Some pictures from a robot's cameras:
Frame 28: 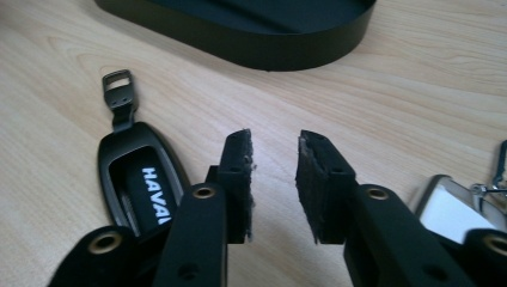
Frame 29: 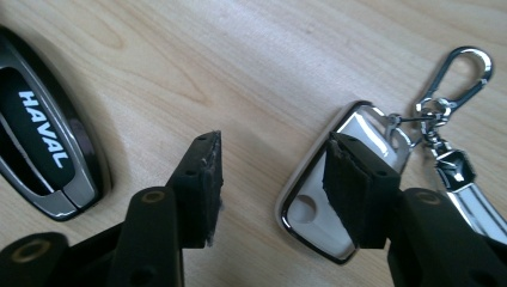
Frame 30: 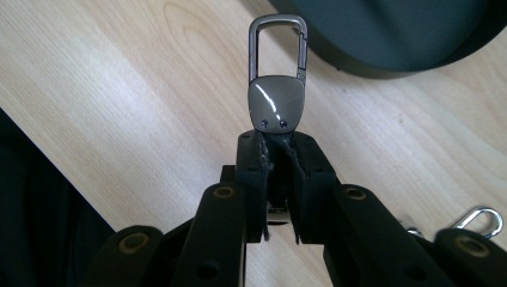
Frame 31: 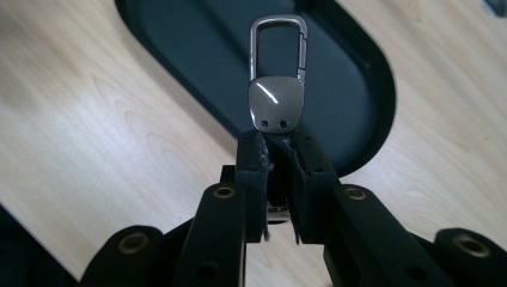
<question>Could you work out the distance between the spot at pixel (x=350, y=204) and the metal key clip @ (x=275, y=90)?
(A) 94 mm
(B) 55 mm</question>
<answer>(B)</answer>
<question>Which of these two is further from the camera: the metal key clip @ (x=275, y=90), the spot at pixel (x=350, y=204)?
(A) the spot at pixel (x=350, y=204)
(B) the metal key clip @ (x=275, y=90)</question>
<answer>(B)</answer>
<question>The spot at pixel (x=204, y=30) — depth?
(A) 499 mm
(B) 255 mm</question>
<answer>(B)</answer>
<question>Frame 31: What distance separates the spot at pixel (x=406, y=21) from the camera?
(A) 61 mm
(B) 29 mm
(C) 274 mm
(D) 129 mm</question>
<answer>(C)</answer>
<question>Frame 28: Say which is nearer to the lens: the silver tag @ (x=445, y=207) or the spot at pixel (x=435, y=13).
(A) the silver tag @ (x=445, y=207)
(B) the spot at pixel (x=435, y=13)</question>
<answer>(A)</answer>
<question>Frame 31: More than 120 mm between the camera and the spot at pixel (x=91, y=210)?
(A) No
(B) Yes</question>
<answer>(B)</answer>
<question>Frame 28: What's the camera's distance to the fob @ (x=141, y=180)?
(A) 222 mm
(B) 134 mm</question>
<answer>(B)</answer>
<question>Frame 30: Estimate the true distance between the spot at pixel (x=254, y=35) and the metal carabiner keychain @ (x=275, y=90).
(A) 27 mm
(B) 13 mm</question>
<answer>(A)</answer>
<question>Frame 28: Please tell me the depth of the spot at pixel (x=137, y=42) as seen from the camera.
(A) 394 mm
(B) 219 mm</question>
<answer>(B)</answer>
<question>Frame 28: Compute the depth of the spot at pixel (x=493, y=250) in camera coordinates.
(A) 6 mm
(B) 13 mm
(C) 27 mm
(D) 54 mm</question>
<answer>(D)</answer>
